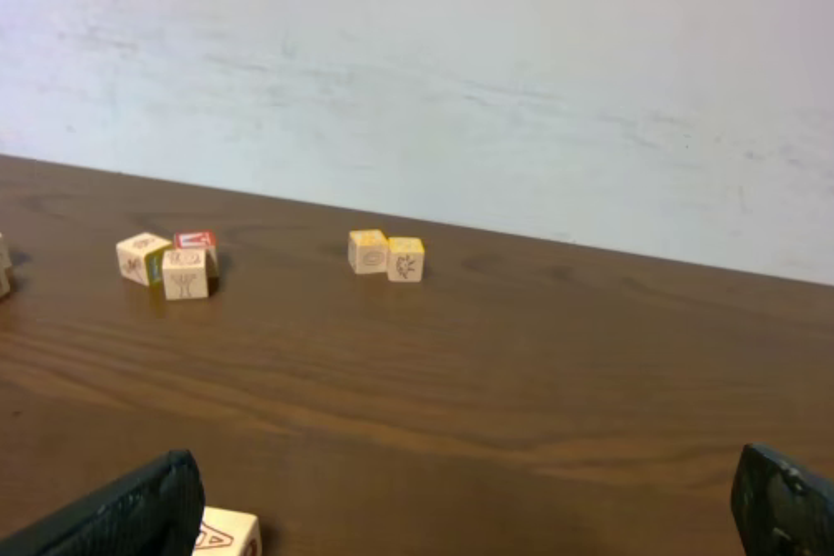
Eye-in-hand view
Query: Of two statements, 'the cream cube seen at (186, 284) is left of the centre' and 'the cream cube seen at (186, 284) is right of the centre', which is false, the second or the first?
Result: The second
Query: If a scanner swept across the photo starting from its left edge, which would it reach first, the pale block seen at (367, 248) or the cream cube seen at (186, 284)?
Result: The cream cube
